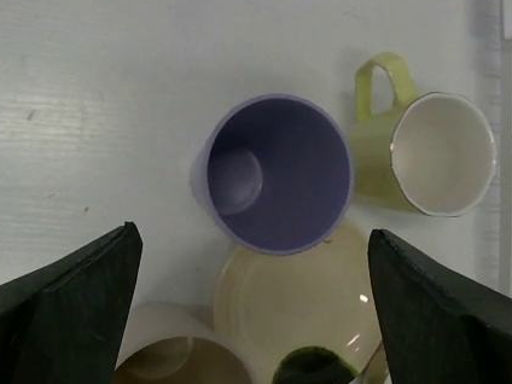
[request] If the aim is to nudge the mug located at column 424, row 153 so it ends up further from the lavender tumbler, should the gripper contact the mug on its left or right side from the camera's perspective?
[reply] left
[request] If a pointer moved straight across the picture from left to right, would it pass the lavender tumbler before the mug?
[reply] yes
